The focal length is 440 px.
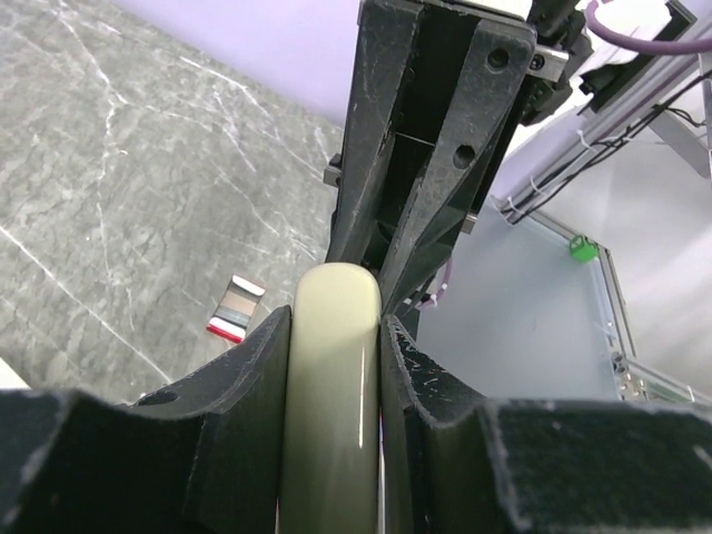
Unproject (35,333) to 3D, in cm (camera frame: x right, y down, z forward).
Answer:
(-27.0, 5.4, 36.4)

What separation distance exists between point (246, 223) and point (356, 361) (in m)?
0.432

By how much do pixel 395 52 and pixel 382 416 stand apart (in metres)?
0.122

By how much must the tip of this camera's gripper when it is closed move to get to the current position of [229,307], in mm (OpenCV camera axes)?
(-125, 22, 308)

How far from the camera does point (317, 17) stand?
638mm

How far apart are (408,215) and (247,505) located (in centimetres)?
10.7

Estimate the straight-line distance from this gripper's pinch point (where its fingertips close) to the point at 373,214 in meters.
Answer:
0.051

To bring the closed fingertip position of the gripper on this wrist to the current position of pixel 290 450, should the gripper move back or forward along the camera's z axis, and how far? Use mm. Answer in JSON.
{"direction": "back", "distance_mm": 30}

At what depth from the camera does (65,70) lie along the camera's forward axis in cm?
52.7

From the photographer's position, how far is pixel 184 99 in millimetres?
592

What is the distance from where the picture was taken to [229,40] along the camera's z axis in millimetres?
685

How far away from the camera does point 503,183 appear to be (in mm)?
781

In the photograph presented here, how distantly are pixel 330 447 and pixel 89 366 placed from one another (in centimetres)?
33.6

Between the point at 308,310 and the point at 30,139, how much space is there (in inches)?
19.11

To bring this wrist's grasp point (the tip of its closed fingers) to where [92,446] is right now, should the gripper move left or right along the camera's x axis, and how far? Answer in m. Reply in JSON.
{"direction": "left", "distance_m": 0.018}

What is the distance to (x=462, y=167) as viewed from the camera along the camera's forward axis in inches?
6.19

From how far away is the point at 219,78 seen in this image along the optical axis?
0.652 metres

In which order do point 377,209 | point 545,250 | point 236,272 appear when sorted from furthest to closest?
point 545,250
point 236,272
point 377,209

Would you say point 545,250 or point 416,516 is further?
point 545,250

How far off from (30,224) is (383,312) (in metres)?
0.411

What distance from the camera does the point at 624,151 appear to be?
0.805 m

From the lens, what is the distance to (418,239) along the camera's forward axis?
158 millimetres

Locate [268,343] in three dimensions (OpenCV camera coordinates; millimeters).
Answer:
(-22, 19, 110)

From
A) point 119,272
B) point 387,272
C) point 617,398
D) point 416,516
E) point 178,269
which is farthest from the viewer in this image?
point 617,398

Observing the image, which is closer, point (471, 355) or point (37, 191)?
point (37, 191)

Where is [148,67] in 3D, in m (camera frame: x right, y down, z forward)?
(-0.284, -0.280, 0.595)

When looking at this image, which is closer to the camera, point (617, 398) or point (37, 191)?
point (37, 191)
